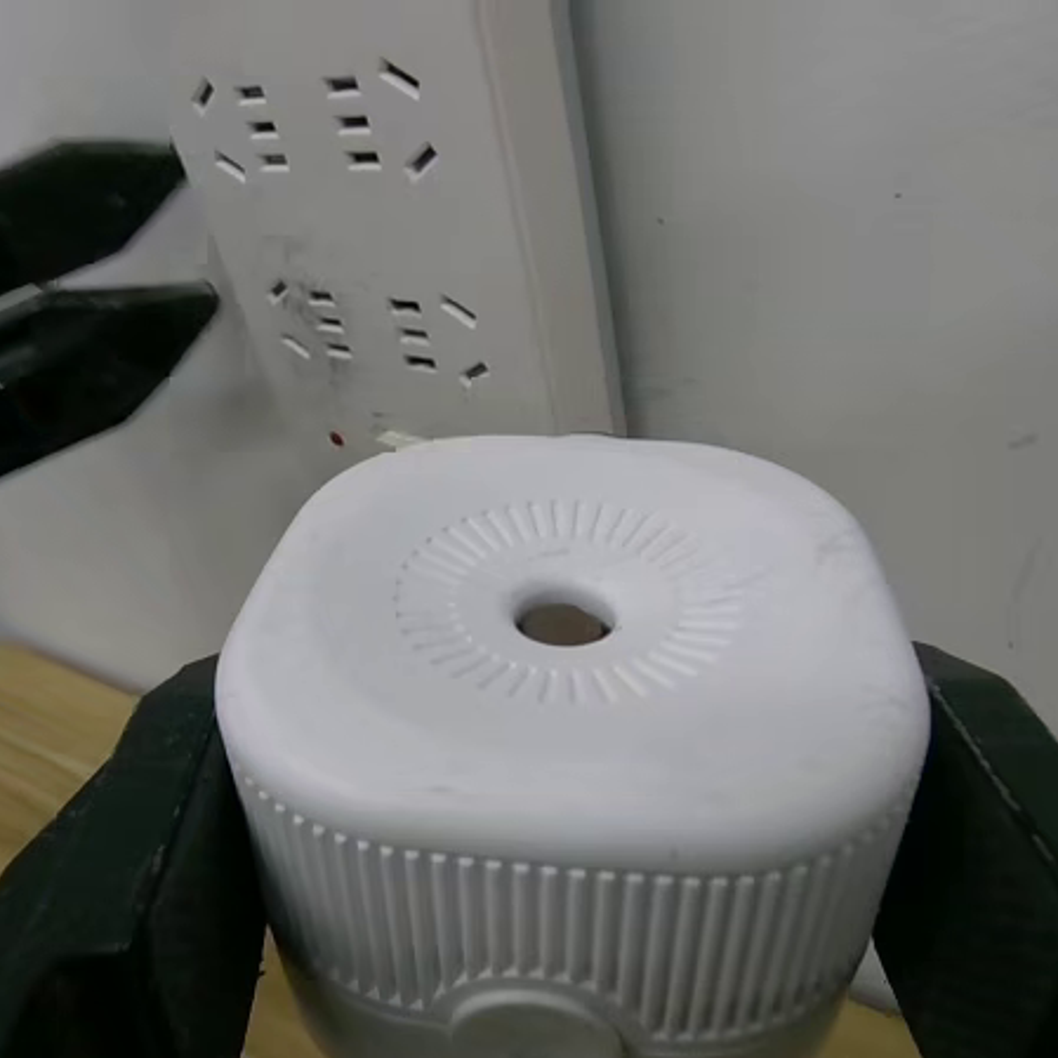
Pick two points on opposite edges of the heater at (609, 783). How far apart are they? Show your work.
True size ≈ 4.9 cm
Endpoints: (236, 783), (917, 783)
Size in pixels = 917 - 236 = 681 px
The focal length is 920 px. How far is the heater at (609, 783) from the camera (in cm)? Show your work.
Distance = focal length × true size / size in pixels = 920 × 4.9 / 681 = 6.6 cm
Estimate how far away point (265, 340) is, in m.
0.21
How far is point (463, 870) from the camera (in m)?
0.06
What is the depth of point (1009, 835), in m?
0.06
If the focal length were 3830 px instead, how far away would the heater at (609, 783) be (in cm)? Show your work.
Distance = focal length × true size / size in pixels = 3830 × 4.9 / 681 = 27.6 cm
